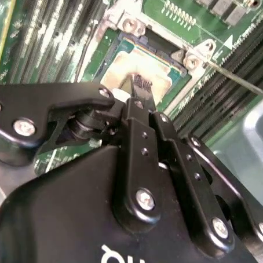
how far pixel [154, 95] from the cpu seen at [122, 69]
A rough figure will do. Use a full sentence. The vector from pixel [154, 95] to the cpu seen at [122, 69] has a length of 30 millimetres.
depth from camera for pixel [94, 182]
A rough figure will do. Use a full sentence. Pixel [94, 182] appears at a camera distance of 73 millimetres.
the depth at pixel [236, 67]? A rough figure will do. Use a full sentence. From where the picture was taken, pixel [236, 67] is about 158 millimetres away.
